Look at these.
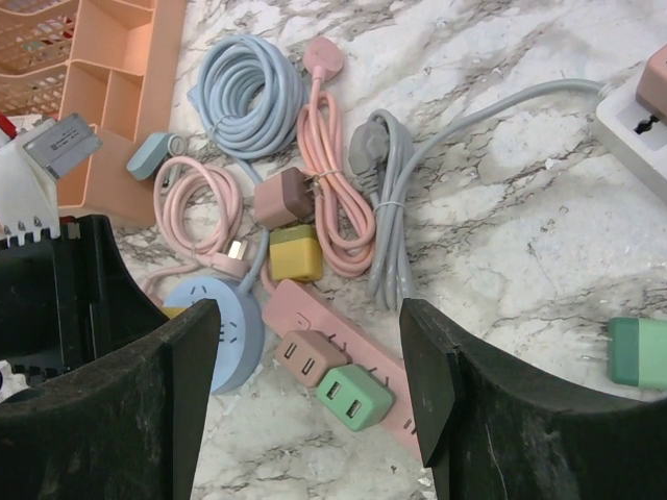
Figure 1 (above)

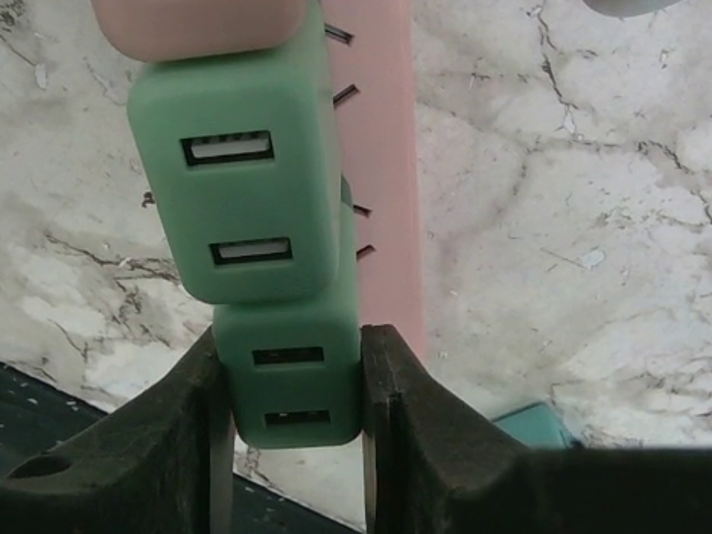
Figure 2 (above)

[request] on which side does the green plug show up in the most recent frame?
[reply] left
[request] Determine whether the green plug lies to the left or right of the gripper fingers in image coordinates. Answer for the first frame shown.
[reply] right
